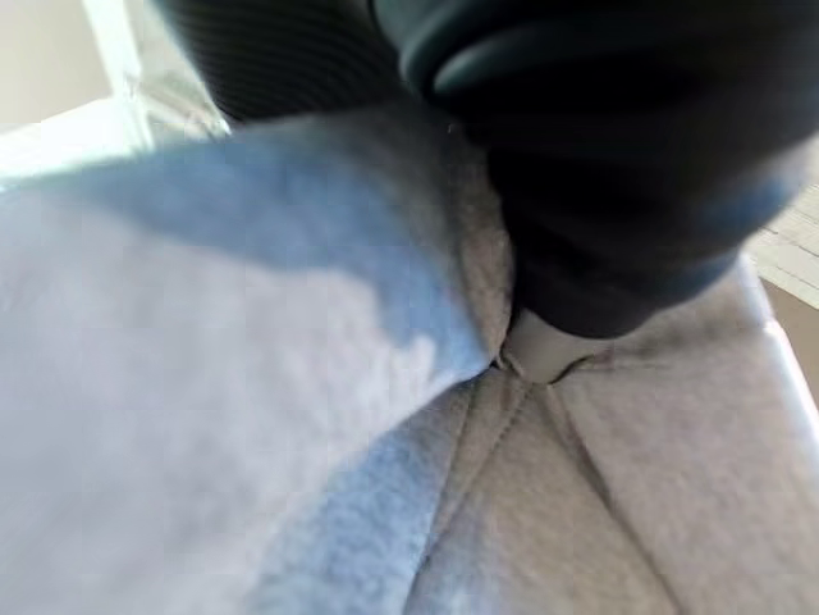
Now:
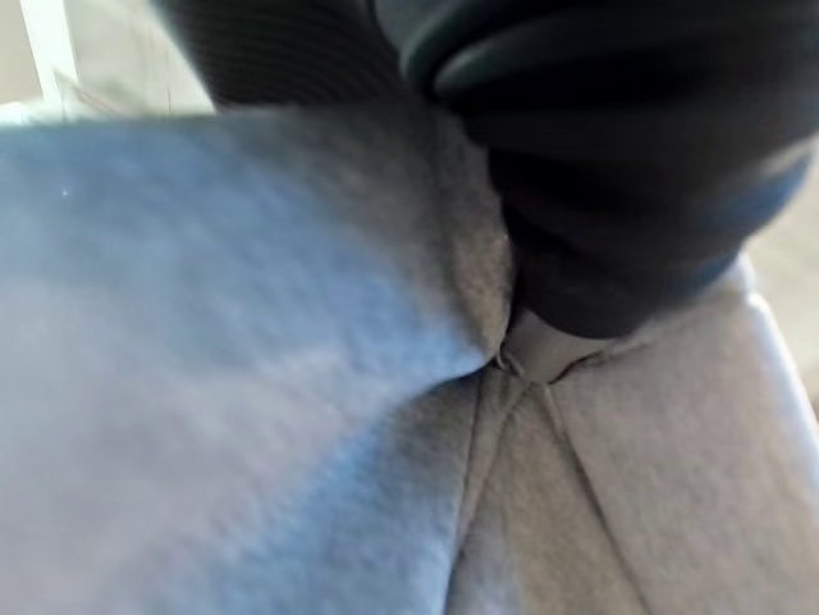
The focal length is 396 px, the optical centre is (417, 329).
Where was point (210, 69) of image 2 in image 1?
on the gripper
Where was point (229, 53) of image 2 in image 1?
on the gripper
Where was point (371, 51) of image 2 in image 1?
on the gripper
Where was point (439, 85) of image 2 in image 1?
on the gripper
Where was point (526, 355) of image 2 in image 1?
on the gripper
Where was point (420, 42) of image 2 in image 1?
on the gripper
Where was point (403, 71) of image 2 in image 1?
on the gripper
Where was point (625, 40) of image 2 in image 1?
on the gripper
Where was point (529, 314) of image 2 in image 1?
on the gripper
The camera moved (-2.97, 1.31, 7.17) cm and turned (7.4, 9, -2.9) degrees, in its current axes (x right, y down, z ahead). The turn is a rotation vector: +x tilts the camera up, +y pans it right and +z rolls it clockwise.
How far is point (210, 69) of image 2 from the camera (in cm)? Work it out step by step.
In image 1: it moves with the camera, so can't triangulate
Estimated depth ~ 7.1 cm
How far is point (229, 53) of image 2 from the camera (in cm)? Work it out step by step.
In image 1: it moves with the camera, so can't triangulate
Estimated depth ~ 6.8 cm
